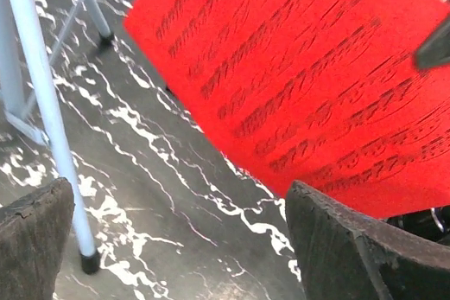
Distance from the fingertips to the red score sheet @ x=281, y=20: 155 mm.
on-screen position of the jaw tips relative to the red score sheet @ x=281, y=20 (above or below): Below.
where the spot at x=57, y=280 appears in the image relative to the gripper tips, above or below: Below.
